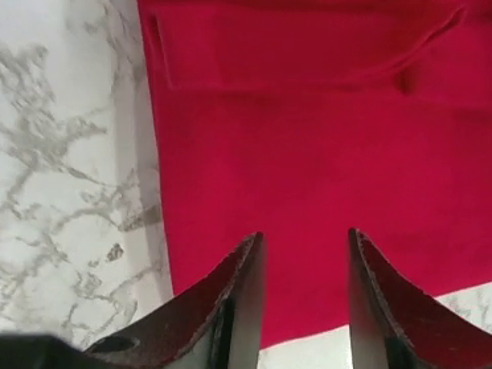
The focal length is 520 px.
**Question:** How far must the end effector move forward until its tips are level with the red cloth near column 356, row 72? Answer in millimeters. A rough figure will do.
**Answer:** 82mm.

**Question:** Where does the red cloth near column 356, row 72 sit, left or right, with respect to the gripper?
**Answer:** Right.

